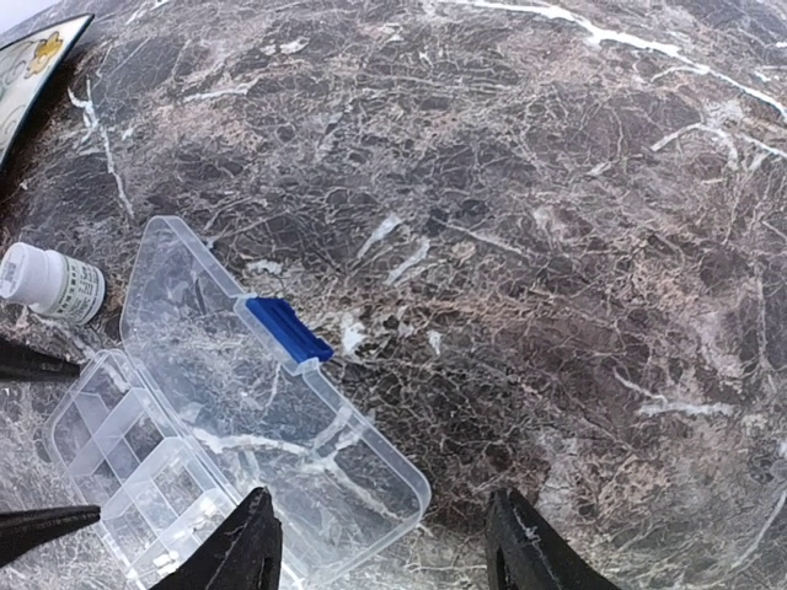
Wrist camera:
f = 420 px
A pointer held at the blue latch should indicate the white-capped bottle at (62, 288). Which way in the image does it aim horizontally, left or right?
left

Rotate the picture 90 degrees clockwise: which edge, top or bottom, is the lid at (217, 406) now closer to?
top

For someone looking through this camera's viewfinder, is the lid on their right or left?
left

